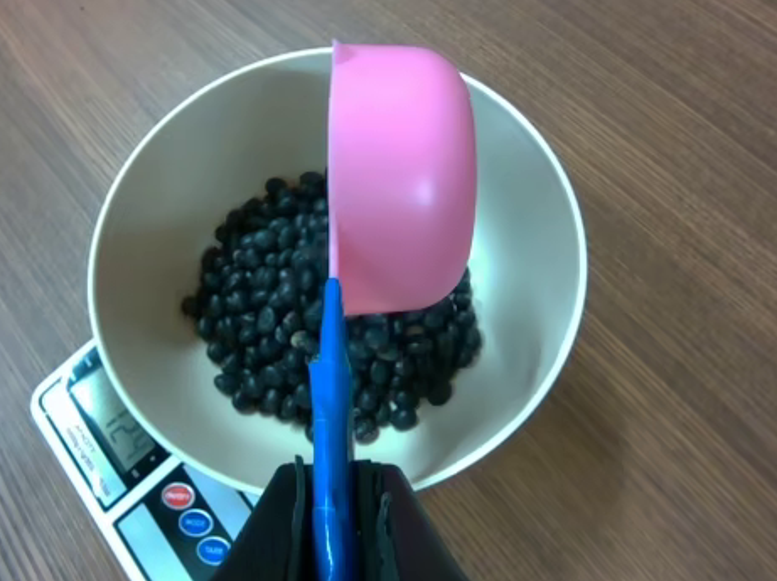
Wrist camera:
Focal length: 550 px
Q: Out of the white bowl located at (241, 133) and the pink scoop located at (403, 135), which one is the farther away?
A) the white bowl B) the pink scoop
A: A) the white bowl
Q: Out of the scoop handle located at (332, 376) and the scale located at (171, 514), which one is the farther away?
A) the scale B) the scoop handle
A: A) the scale
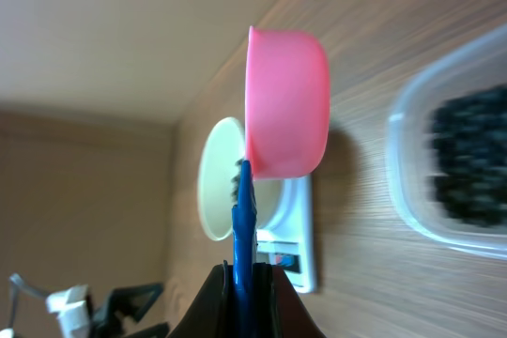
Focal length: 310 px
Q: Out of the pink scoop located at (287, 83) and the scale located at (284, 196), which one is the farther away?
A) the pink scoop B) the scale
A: B) the scale
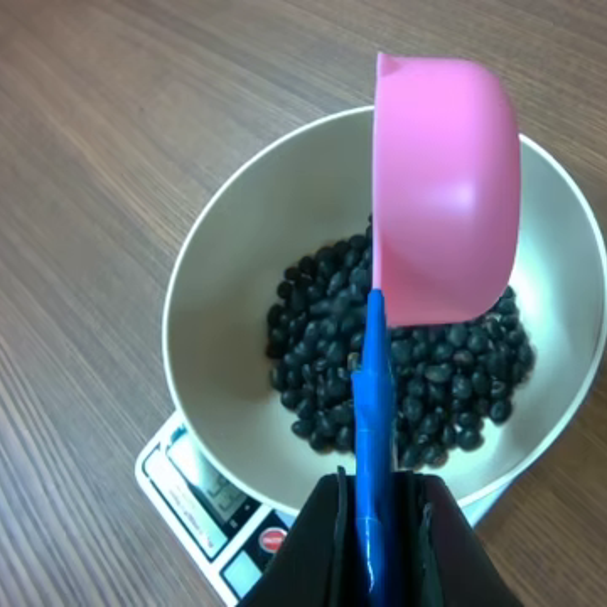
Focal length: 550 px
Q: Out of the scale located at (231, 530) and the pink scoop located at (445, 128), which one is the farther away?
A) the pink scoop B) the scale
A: B) the scale
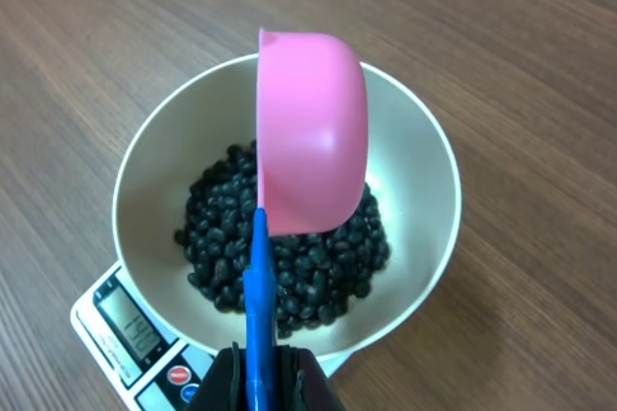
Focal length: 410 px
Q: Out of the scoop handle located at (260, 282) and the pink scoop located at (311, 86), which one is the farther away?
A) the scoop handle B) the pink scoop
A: B) the pink scoop
